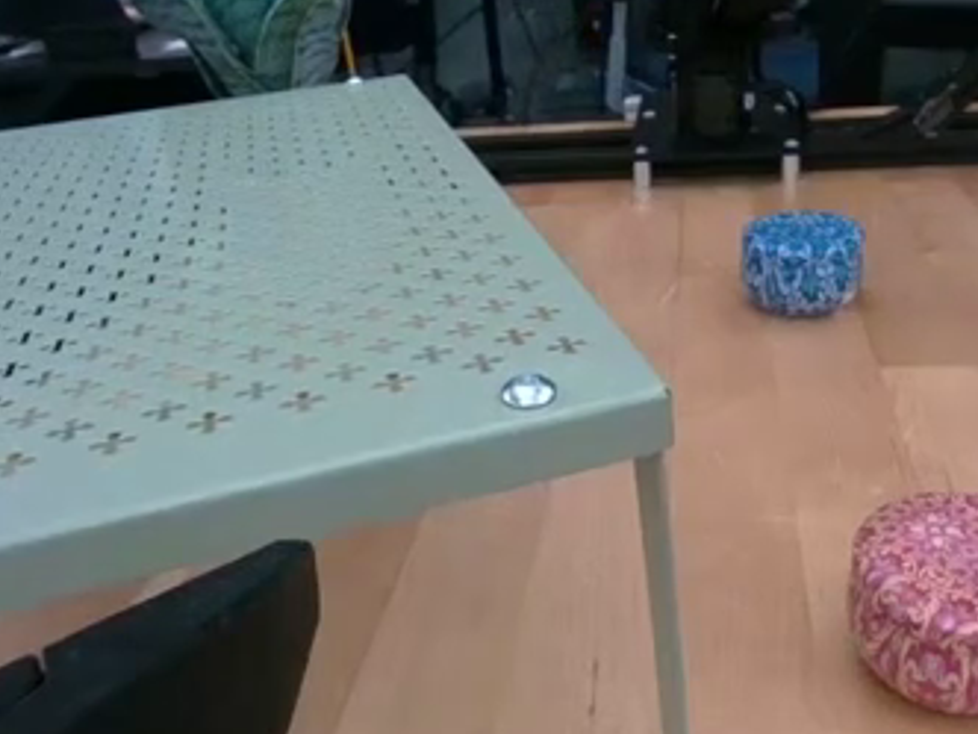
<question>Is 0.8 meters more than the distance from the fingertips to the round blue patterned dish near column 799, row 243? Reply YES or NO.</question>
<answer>YES</answer>
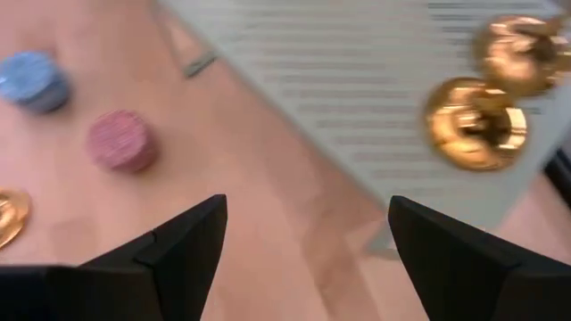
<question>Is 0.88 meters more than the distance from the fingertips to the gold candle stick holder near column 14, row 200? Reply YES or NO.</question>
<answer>YES</answer>
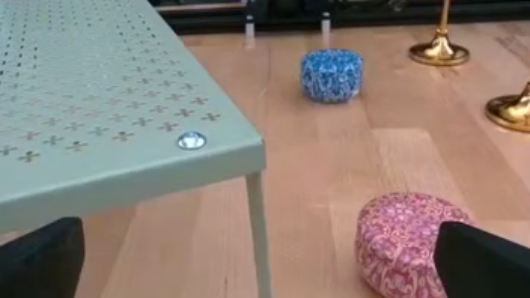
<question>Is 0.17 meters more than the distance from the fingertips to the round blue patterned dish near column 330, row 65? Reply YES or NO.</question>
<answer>NO</answer>
